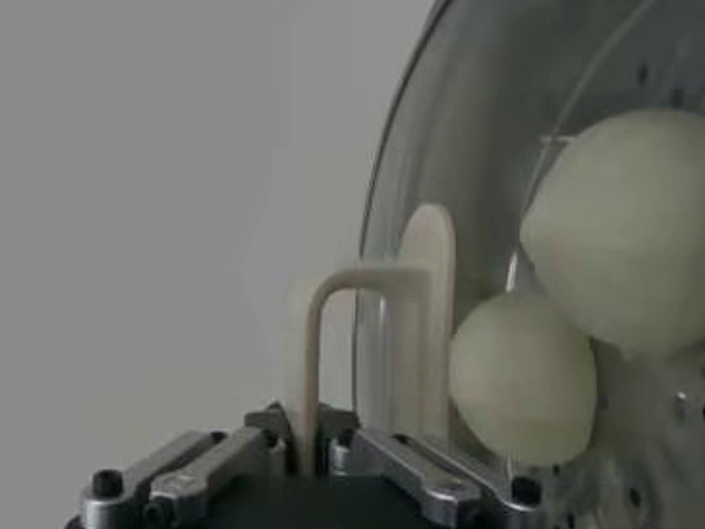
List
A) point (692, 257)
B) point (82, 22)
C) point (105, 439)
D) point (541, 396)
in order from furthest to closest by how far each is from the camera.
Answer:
point (105, 439) → point (82, 22) → point (541, 396) → point (692, 257)

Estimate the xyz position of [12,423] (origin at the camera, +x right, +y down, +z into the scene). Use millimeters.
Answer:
(-277, 130, 487)

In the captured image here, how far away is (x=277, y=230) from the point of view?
511 mm

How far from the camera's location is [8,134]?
0.47m

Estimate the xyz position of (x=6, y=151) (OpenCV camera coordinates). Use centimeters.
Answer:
(-27.2, -8.9, 46.9)

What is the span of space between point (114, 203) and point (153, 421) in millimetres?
180

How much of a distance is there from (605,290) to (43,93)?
430 mm

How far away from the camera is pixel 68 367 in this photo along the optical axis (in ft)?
1.61

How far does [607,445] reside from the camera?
10.03 inches

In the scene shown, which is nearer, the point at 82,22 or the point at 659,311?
the point at 659,311

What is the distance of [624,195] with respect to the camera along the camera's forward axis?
0.653 feet

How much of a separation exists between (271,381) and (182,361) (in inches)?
2.93

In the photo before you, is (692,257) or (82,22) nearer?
(692,257)

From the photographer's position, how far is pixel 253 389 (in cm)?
51.8

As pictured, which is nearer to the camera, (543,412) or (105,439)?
(543,412)

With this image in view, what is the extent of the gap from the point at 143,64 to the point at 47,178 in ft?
0.39

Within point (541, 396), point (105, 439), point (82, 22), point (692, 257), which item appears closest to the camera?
point (692, 257)

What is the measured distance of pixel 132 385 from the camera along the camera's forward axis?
1.643ft

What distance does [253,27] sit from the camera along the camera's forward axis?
1.577 feet

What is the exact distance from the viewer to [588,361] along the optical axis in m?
0.25

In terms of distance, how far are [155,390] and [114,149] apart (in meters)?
0.20

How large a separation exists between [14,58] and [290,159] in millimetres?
225

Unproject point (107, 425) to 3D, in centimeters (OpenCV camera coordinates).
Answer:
(-20.1, 13.2, 50.0)
